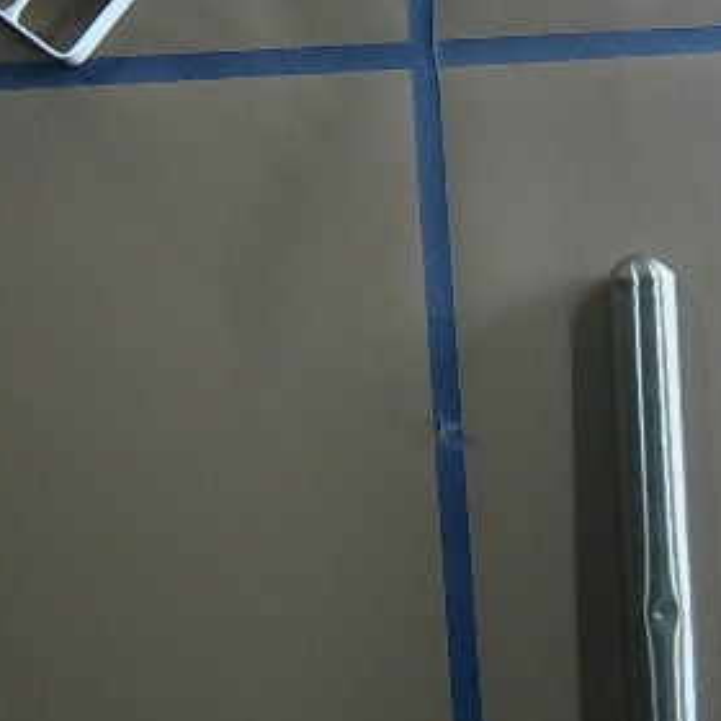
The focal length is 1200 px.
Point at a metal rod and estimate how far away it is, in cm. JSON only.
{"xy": [663, 704], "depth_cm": 39.4}
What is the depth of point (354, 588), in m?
0.407
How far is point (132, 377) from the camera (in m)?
0.410
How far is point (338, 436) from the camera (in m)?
0.412
